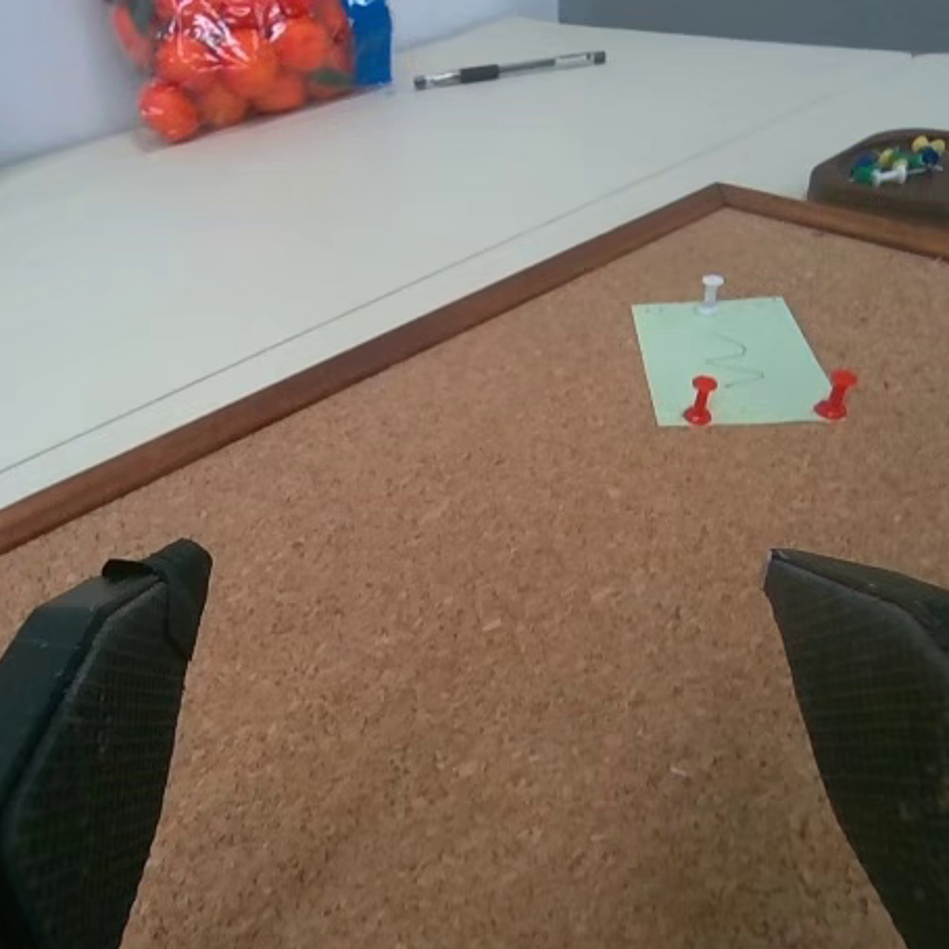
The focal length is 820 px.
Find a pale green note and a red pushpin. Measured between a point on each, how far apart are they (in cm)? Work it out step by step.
Pale green note: pixel (747, 345), depth ≈ 25.6 cm
Red pushpin: pixel (831, 407), depth ≈ 22.0 cm
Offset across the image ≈ 2.5 cm
Depth offset = 25.6 − 22.0 = 3.6 cm
Straight-line distance = √(offset across the image² + depth offset²) = √(2.5² + 3.6²) = 4.4 cm
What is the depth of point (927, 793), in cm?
7.0
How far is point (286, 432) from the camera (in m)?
0.247
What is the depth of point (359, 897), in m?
0.135
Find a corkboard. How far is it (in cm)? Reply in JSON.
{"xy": [493, 756], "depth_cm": 15.3}
